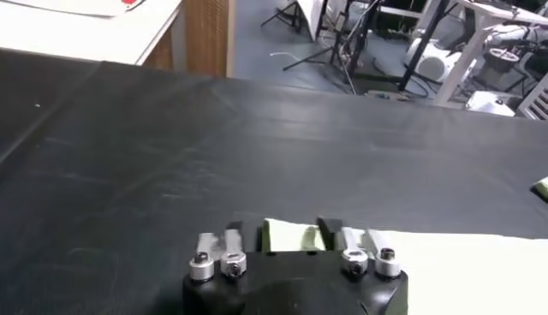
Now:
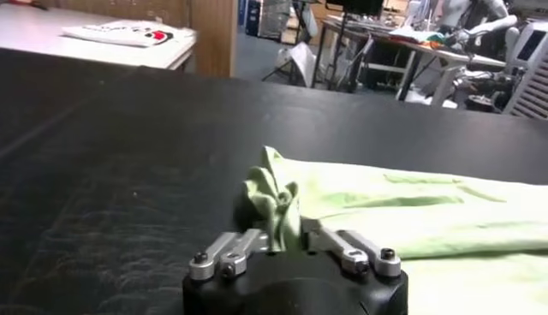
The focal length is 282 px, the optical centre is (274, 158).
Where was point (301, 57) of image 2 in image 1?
[307, 2]
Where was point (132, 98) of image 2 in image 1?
[82, 145]
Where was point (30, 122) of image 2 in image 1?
out of view
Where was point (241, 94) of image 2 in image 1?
[248, 117]
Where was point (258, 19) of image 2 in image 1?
out of view
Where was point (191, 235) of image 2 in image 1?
out of view
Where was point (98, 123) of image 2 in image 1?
[15, 224]
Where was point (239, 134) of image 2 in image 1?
[251, 224]
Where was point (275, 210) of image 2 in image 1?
out of view
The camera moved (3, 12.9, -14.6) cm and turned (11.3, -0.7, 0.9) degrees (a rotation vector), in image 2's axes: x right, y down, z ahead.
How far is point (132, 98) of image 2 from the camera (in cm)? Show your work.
Match in image 1: (82, 145)
Lens distortion: small
With the camera's turn undone = (82, 145) rotated by (-11.3, 0.7, -0.9) degrees = (85, 204)
Disparity in y = 204 - 98 = 106 px
Pixels from centre = 204 - 158 = 46 px
Depth = (focal length × move down - pixels from centre × move ahead) / disparity = (282 × 12.9 - 46 × (-14.6)) / 106 = (3637.8 - (-671.6)) / 106 = 4309.4 / 106 = 40.7 cm
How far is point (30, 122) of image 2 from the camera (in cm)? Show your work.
Match in image 1: out of view, so can't triangulate
Depth ≈ 31.2 cm
